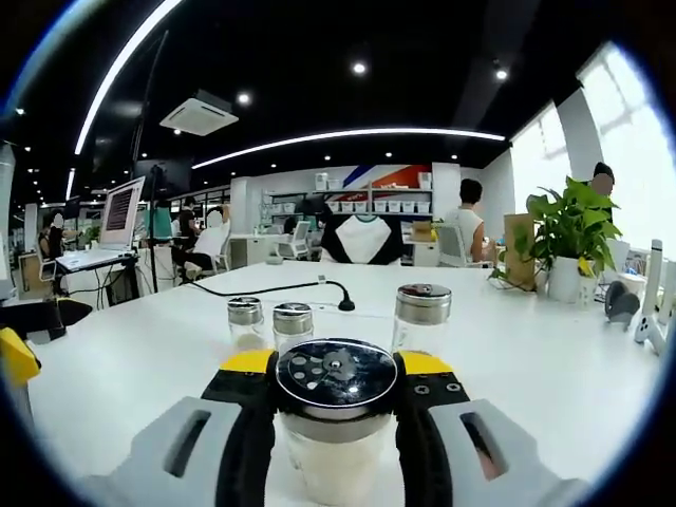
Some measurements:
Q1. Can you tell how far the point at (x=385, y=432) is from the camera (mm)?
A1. It's 149 millimeters away.

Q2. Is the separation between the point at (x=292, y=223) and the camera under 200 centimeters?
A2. nope

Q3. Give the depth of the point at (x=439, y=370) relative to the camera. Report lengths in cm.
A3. Around 7.7 centimeters.

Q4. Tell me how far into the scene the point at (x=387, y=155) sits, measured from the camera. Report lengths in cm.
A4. The depth is 484.5 centimeters.

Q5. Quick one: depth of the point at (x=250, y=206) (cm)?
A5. Roughly 561.7 centimeters from the viewpoint.

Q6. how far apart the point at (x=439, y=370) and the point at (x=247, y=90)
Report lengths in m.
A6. About 3.277 meters, straight-line.

